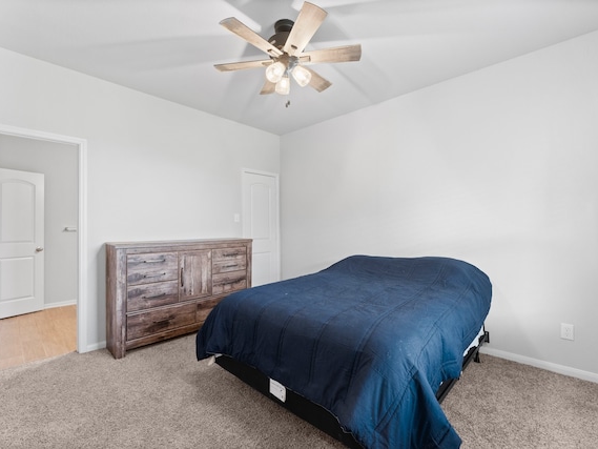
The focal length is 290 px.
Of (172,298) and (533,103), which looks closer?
(533,103)

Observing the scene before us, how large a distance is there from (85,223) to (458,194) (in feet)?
12.0

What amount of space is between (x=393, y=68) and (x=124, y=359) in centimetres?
367

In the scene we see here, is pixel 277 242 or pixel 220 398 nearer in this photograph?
pixel 220 398

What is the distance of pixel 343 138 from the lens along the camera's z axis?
151 inches

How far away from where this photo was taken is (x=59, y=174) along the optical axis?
443 cm

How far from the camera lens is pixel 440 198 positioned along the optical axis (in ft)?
9.72

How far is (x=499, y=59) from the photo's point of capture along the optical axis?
2.55m

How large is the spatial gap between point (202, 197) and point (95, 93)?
1486mm

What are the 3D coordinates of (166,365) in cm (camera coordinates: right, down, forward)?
(-115, 122, 252)

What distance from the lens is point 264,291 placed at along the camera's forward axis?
216cm

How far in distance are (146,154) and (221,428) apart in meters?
2.80

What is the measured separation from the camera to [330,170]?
3976 mm

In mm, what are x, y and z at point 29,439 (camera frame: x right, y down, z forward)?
(-1519, 1212, 1659)

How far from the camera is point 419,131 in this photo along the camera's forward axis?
10.3 feet

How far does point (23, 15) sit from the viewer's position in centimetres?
205

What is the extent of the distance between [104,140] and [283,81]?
2.02m

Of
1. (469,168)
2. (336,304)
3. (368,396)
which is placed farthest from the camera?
(469,168)

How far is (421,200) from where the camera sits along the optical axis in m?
3.10

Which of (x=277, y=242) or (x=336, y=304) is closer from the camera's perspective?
(x=336, y=304)

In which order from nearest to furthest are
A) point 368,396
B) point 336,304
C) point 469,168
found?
1. point 368,396
2. point 336,304
3. point 469,168

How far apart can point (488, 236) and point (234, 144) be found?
129 inches

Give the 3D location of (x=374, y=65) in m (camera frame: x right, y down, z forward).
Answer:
(0.70, -1.47, 2.64)
